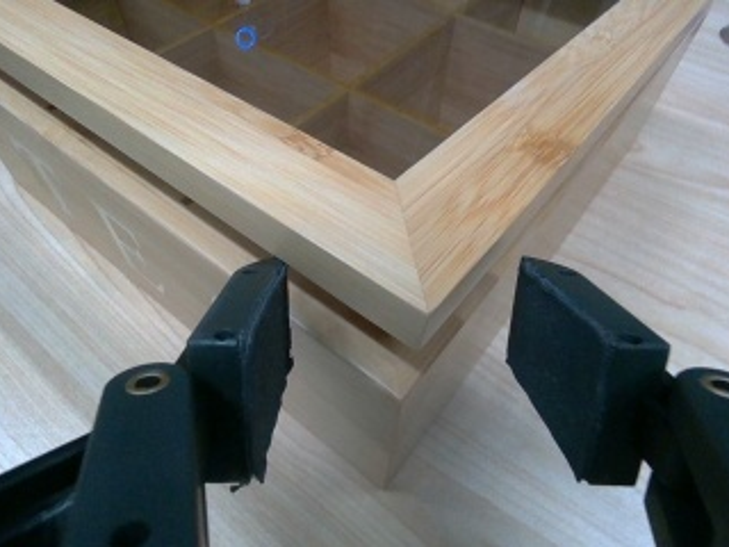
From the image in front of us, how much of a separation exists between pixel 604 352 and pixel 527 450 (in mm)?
113

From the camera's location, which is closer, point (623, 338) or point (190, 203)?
point (623, 338)

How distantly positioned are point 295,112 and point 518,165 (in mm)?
109

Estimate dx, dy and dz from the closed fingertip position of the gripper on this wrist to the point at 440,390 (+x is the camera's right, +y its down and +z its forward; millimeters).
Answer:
(16, 28, 33)

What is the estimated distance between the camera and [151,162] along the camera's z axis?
117 mm

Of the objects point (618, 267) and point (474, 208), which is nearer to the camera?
point (474, 208)

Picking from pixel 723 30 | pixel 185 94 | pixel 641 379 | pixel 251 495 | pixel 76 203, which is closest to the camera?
pixel 641 379

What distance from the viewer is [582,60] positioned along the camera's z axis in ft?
0.498

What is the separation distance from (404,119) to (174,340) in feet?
0.395

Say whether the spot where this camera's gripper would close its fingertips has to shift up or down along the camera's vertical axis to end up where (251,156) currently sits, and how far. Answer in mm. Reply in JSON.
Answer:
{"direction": "up", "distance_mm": 30}

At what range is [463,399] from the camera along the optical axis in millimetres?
182

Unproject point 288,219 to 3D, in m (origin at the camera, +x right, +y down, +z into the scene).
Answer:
(-0.014, -0.010, 0.089)

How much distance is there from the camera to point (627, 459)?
7.6 centimetres

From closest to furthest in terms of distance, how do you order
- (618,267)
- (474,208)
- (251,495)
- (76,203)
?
1. (474,208)
2. (251,495)
3. (76,203)
4. (618,267)

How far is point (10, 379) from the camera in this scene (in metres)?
0.181

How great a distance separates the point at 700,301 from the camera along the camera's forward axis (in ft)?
0.694

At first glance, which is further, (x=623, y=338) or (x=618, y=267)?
(x=618, y=267)

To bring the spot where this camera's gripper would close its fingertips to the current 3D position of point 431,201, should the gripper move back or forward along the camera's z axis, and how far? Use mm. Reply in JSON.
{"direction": "back", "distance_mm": 19}

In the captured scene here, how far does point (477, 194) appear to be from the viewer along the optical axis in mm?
95

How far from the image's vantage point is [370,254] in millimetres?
85

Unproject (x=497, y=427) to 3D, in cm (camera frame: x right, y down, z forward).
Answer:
(4.7, 5.4, 17.6)

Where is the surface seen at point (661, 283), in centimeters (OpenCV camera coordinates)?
(12.9, 0.4, 21.7)

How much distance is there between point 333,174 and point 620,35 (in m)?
0.132

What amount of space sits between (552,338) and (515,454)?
0.100m

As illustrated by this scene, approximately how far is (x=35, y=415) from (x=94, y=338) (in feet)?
0.111

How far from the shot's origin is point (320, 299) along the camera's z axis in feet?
0.335

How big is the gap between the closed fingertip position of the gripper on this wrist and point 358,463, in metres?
0.072
